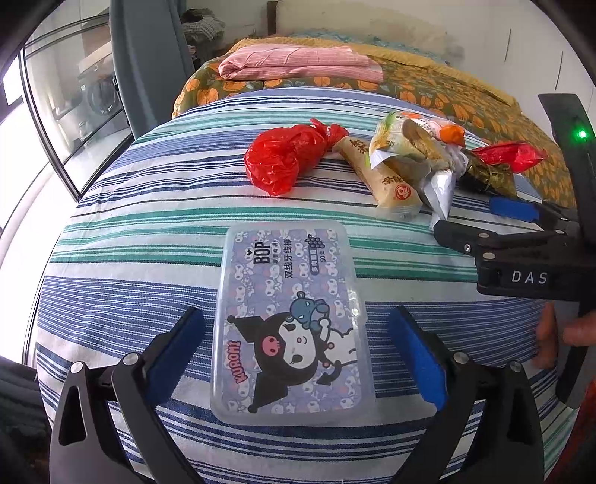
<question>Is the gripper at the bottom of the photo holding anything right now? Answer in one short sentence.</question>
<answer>No, its jaws are open and not gripping anything.</answer>
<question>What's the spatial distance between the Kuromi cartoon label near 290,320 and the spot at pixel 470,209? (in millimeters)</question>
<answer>approximately 197 millimeters</answer>
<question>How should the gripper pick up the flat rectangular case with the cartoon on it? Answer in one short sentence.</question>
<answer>Grip it gently by its two long sides and keep it level while lifting.</answer>
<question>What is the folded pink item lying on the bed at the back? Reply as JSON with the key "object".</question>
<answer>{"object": "folded pink cloth"}</answer>
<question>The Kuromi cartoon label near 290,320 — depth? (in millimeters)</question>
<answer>approximately 81 millimeters</answer>
